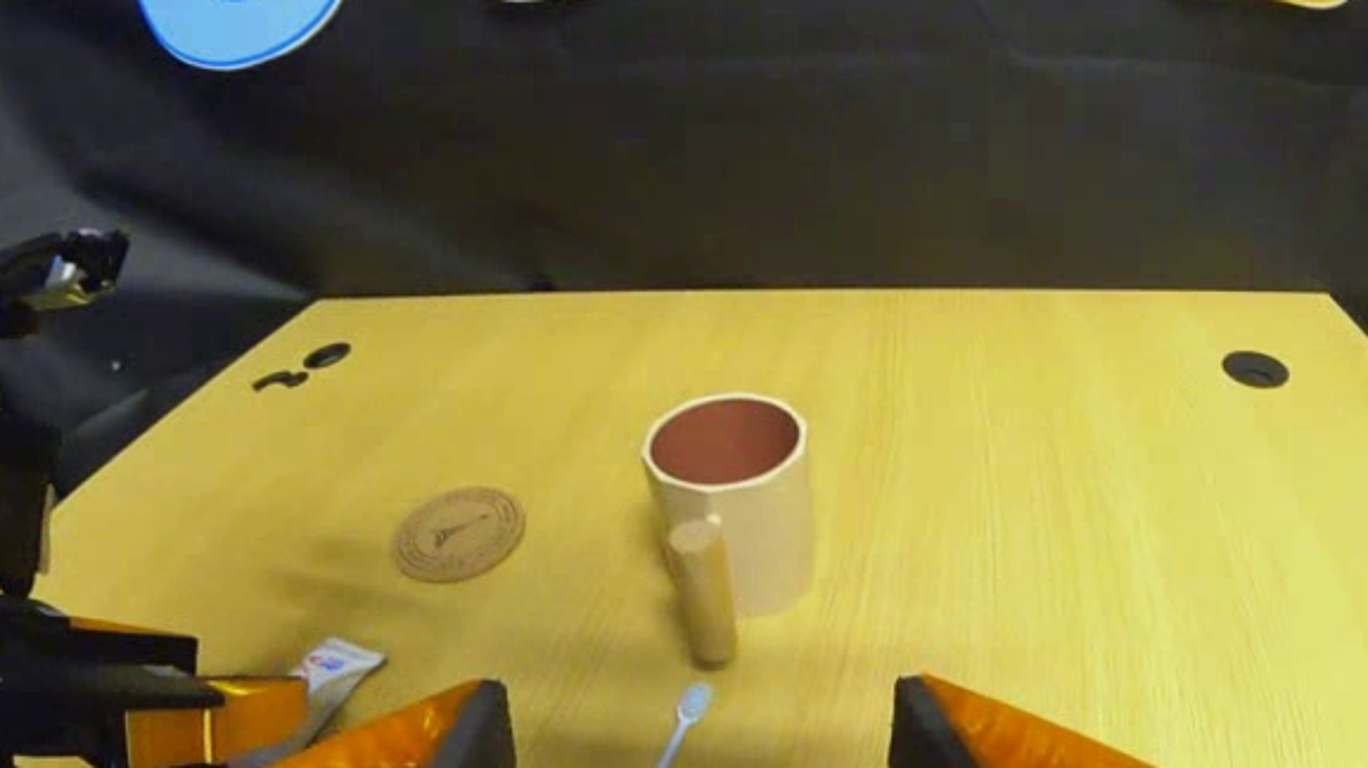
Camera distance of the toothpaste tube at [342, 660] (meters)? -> 0.379 m.
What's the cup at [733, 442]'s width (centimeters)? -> 6.8 cm.
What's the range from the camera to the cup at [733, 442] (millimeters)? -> 409 mm.
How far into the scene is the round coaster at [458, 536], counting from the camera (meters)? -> 0.476 m.
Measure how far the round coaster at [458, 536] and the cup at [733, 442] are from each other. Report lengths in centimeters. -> 20.6 cm.
